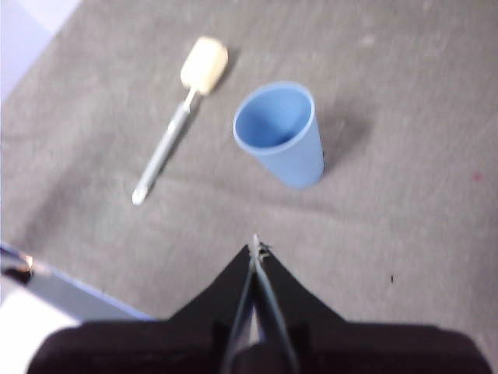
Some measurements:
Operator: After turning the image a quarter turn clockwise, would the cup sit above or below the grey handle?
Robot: Below
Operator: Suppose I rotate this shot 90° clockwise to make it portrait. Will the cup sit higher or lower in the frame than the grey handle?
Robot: Lower
